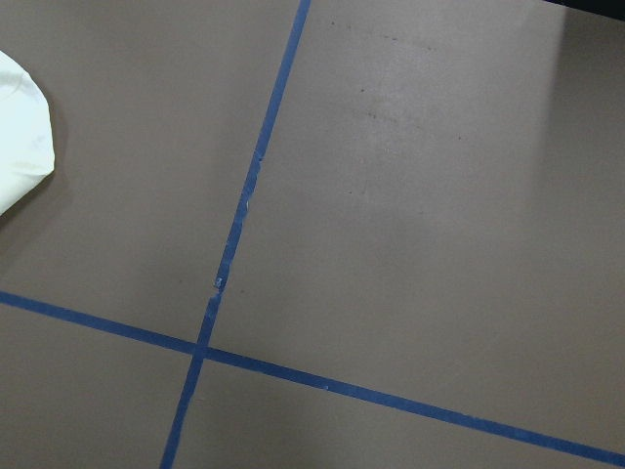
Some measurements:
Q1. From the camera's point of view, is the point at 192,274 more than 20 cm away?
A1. Yes

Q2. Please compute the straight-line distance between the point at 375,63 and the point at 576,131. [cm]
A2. 19.7 cm

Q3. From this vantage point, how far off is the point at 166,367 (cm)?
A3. 38.2 cm

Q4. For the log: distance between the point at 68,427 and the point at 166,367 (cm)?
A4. 9.2 cm

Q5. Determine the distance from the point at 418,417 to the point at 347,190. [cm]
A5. 20.4 cm

